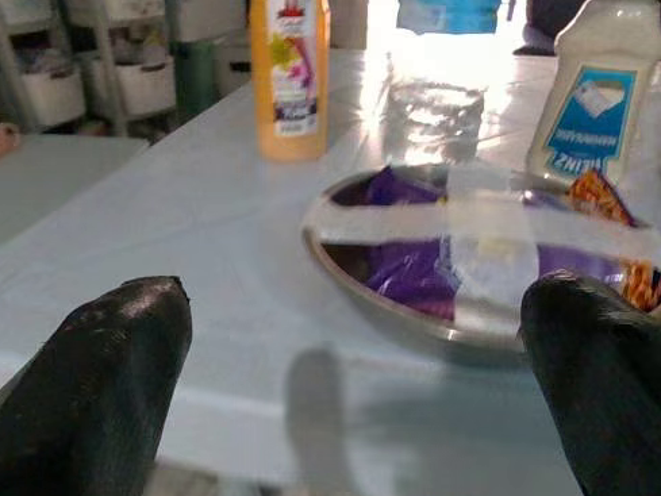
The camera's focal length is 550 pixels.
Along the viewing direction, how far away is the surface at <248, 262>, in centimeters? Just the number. 28.5
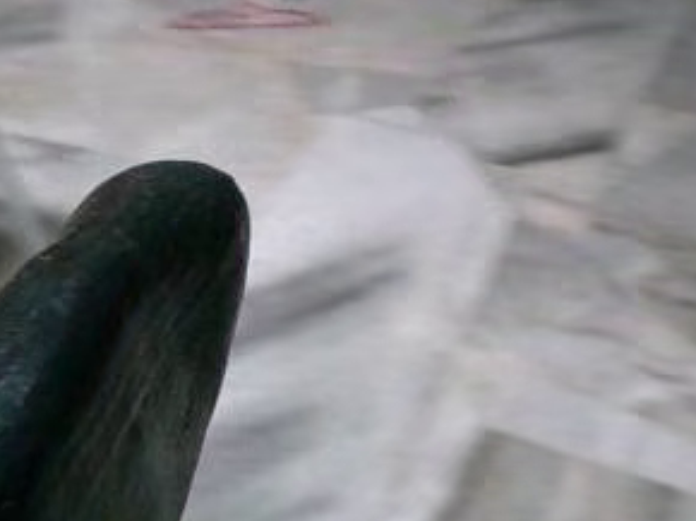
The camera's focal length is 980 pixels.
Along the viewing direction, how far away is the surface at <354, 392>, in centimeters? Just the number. 104.7
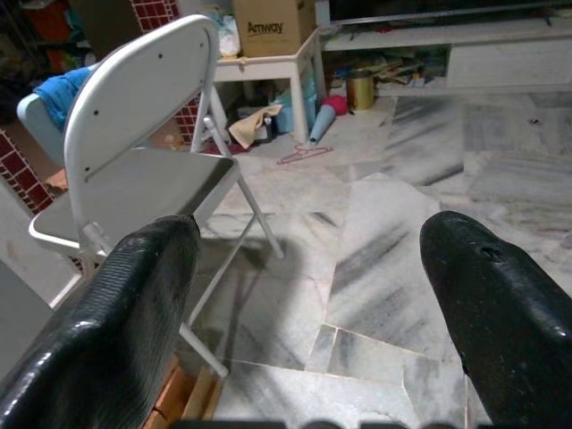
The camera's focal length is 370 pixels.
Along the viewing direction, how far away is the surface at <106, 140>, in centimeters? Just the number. 58.1
